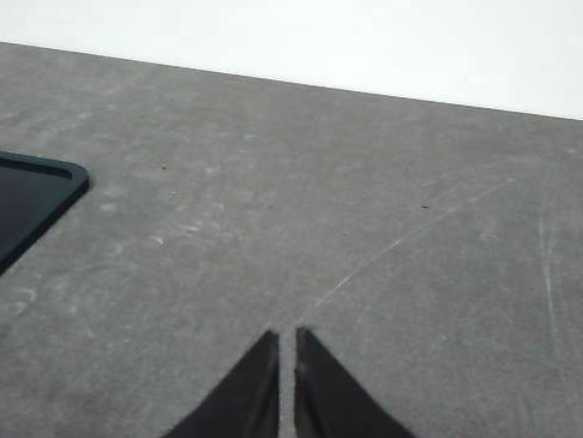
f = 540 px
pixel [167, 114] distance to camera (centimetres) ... 57.2
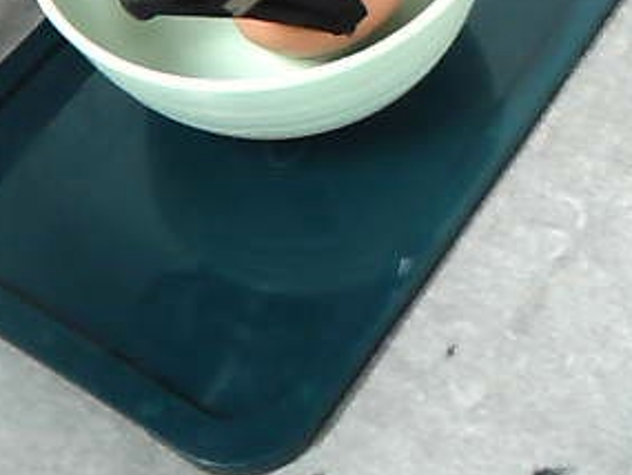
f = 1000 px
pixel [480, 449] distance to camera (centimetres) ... 26.3
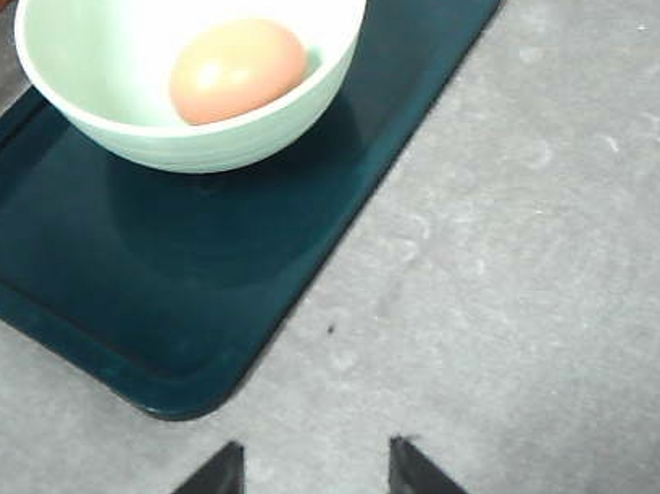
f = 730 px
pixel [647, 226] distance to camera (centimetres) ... 29.4
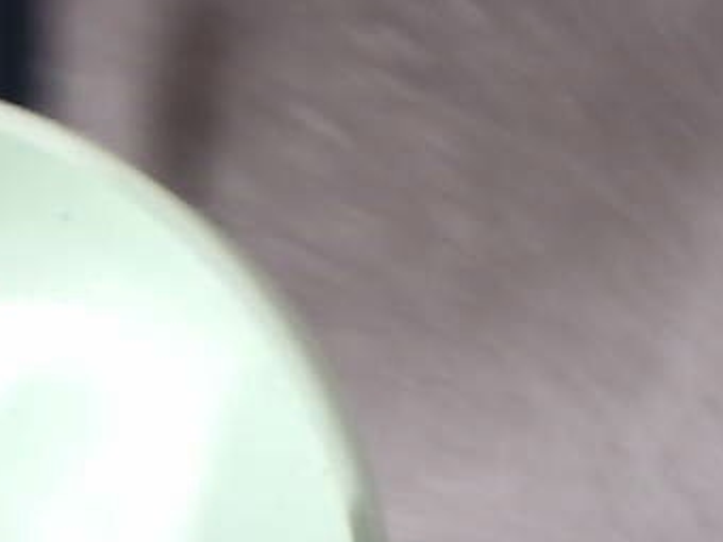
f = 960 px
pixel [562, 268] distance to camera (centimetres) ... 23.2
